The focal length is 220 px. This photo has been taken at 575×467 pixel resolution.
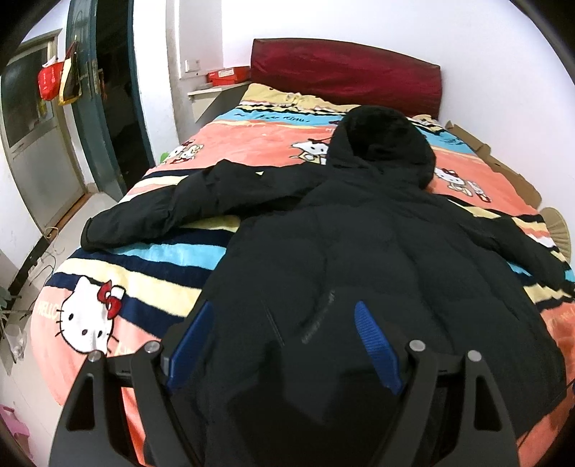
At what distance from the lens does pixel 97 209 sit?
1313 millimetres

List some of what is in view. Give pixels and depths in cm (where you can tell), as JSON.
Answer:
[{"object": "dark red headboard", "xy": [345, 72], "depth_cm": 116.2}, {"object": "red box", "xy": [230, 75], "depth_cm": 116.9}, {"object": "red bag", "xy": [50, 79]}, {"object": "dark teal door", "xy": [90, 120]}, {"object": "striped cartoon-cat blanket", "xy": [151, 262], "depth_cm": 30.9}]

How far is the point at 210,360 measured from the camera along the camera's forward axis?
0.17 metres

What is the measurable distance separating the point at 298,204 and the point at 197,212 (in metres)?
0.17

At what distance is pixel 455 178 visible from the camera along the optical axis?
2.058ft

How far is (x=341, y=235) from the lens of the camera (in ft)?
1.02

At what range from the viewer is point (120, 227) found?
1.055 ft

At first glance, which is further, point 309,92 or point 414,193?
point 309,92

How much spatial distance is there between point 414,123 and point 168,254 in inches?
59.06

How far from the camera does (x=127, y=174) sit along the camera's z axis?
1264 millimetres

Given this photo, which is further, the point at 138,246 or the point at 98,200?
the point at 98,200

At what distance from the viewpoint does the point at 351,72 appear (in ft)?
3.79

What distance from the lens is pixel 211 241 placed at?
0.34 meters

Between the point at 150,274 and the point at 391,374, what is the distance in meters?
0.32

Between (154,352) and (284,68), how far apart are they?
170.6 centimetres

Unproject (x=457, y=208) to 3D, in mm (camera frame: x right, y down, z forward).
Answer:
(414, -80, 405)

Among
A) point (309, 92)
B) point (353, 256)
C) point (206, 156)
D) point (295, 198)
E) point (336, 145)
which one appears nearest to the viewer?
point (353, 256)

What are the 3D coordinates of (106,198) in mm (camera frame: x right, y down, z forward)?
(-1550, -377, 1425)
